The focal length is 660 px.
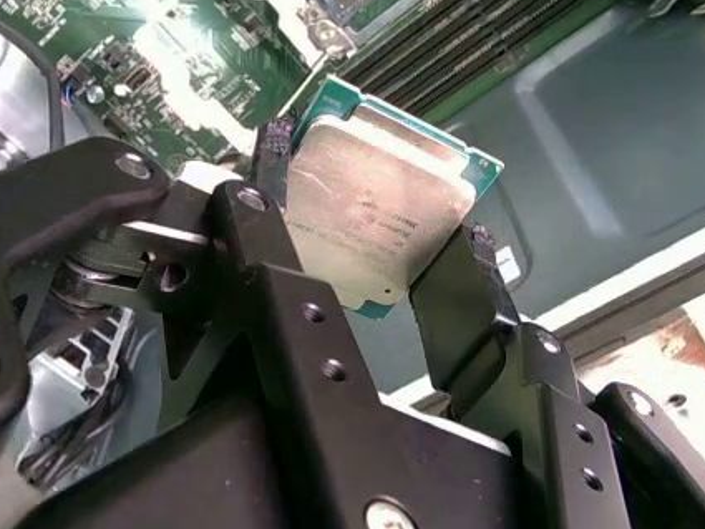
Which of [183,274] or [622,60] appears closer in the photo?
[183,274]

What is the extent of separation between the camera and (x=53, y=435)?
0.302 meters

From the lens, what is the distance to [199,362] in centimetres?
10.2

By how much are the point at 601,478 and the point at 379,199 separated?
0.076 meters

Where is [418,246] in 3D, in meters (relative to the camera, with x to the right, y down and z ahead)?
(0.015, -0.004, 0.156)

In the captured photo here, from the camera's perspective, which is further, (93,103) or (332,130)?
(93,103)

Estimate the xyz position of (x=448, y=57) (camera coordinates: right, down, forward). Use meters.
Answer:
(0.042, -0.090, 0.283)

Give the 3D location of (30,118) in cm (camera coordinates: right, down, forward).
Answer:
(-15.6, -7.1, 30.7)

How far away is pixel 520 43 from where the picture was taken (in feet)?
0.921

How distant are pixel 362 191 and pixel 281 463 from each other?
0.271 feet

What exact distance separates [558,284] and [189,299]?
0.403 feet

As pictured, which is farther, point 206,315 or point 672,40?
point 672,40

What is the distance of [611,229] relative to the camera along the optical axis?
0.201m

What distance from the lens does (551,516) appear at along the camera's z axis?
0.267 ft

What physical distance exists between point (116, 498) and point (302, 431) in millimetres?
20

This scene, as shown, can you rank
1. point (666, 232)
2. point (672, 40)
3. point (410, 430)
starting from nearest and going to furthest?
point (410, 430), point (666, 232), point (672, 40)

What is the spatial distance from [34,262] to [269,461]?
0.040m

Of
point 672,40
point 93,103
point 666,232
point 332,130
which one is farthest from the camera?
point 93,103

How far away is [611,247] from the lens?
0.640 feet

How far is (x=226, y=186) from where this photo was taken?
0.380 ft

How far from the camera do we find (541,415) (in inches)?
3.95

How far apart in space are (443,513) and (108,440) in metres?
0.277

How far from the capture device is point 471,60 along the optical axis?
28.4 centimetres
